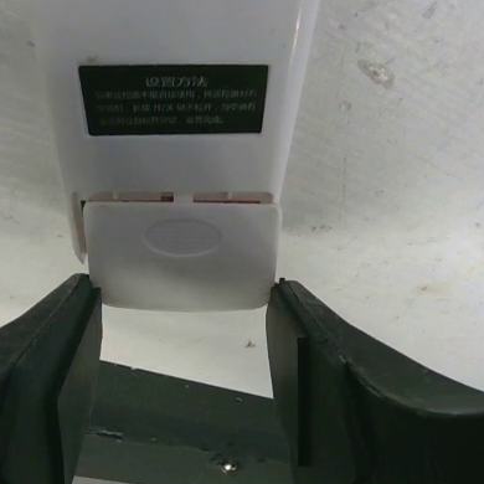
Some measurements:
Prompt: I'd like the distance from the camera to the dark sticker at pixel (153, 98).
[A] 8.7 inches
[B] 4.3 inches
Response: B

Prompt: How long do you think the dark sticker at pixel (153, 98) is?
[A] 1.4 inches
[B] 2.1 inches
[C] 3.1 inches
[D] 4.6 inches
Response: A

